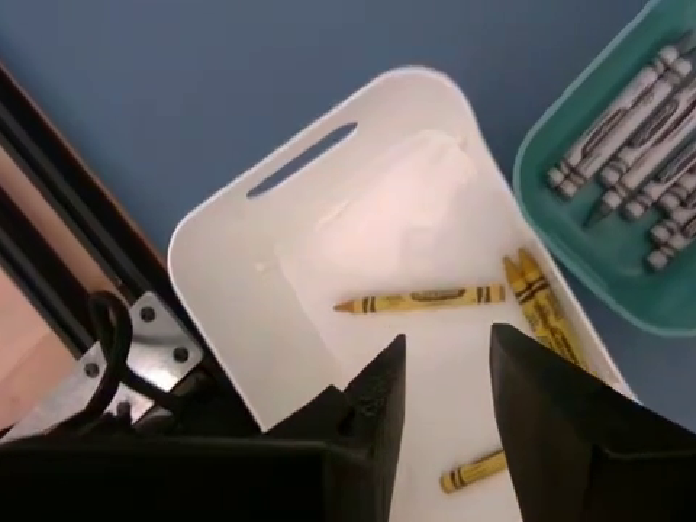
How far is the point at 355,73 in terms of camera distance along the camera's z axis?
0.247 metres

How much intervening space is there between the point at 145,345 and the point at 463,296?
180mm

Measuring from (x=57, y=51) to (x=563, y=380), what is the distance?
12.99 inches

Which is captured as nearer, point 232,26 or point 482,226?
point 482,226

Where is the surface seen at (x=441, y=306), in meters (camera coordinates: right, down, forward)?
(0.050, 0.024, 0.248)

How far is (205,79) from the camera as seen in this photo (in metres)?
0.269

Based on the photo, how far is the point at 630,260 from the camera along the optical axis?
216 millimetres

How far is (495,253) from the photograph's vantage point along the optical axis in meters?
0.238

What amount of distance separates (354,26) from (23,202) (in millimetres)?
219

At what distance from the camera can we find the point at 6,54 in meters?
0.300

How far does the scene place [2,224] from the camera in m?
0.297

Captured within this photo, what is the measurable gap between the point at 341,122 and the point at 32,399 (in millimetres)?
289

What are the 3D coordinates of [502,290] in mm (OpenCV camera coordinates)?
(80, 15, 237)

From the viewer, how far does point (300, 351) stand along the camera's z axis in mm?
266

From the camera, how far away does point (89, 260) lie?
0.957 ft

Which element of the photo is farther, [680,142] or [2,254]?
[2,254]

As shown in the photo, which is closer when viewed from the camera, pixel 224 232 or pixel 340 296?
pixel 224 232
